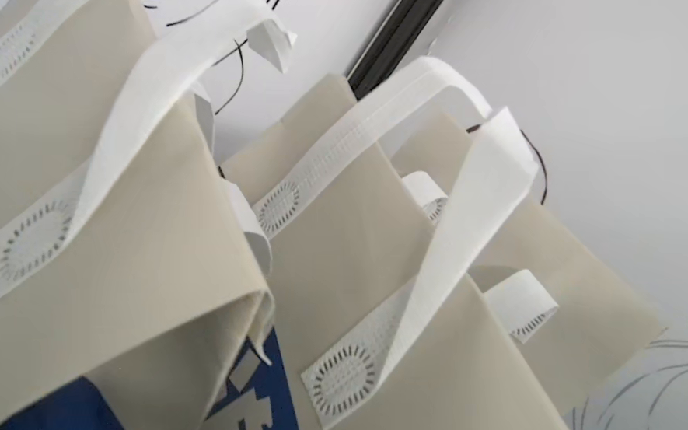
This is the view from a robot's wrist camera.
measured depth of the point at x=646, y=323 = 310 millimetres
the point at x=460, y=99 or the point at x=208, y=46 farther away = The point at x=460, y=99
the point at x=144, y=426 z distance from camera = 150 millimetres
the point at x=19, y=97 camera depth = 174 millimetres
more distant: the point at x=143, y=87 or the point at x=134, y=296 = The point at x=143, y=87
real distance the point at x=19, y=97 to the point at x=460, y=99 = 174 millimetres
